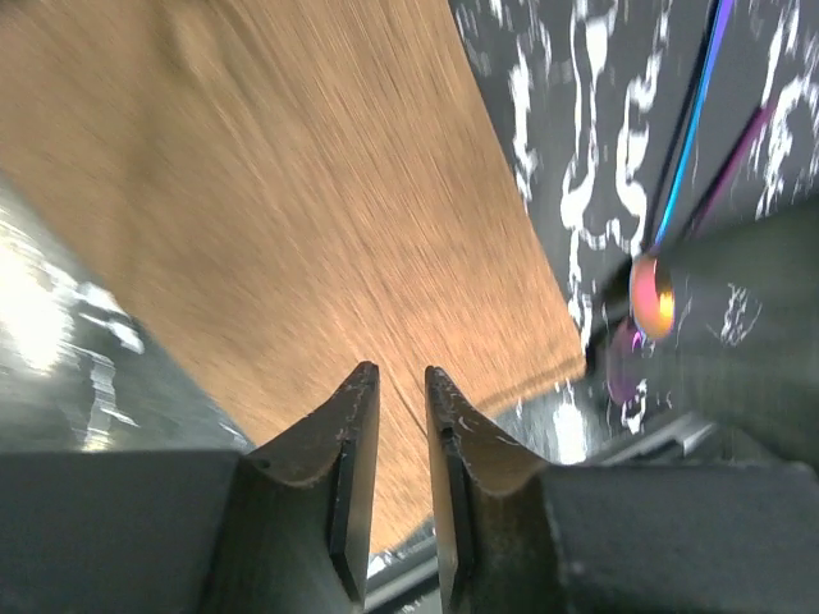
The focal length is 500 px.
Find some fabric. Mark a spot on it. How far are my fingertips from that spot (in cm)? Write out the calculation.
Where the fingertips would meet: pixel (404, 376), depth ~ 14.9 cm
Fabric: pixel (279, 178), depth ~ 18.9 cm
Ahead = object depth - fingertip depth = 18.9 - 14.9 = 4.0 cm
Right of the fingertips ~ -4.8 cm
Down from the fingertips ~ -7.0 cm
Straight-line distance = sqrt(ahead**2 + right**2 + down**2) = sqrt(4.0**2 + (-4.8)**2 + (-7.0)**2) = 9.4 cm
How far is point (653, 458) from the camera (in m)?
0.391
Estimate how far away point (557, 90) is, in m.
0.233
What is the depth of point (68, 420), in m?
0.183
